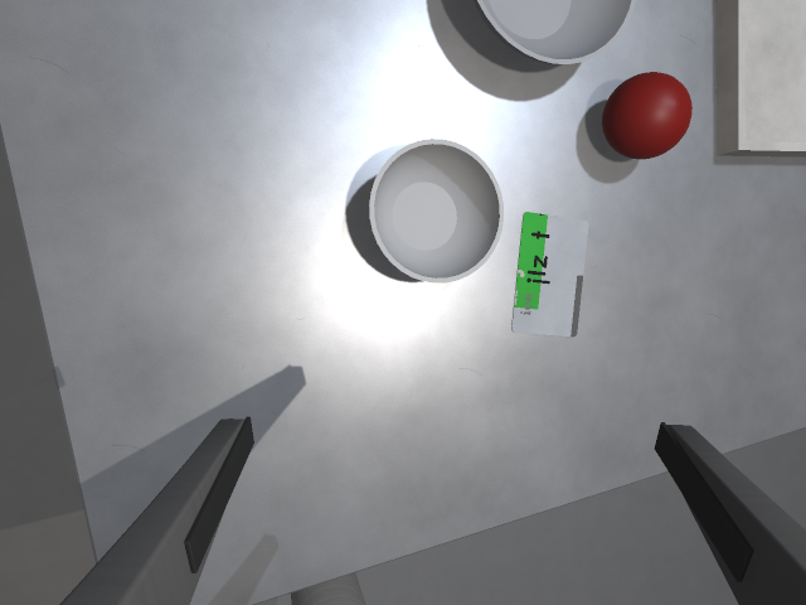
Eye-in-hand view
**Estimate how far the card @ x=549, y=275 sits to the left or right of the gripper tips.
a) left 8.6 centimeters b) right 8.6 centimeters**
b

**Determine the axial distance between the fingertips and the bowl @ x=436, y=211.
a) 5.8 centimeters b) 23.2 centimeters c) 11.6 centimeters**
b

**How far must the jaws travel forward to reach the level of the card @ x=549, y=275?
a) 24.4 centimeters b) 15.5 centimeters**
a

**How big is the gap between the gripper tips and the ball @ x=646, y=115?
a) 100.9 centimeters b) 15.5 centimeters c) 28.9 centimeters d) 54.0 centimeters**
c

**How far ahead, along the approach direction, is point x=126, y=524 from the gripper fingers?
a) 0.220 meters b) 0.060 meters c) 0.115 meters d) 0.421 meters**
c

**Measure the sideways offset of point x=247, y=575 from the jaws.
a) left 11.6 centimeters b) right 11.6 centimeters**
a

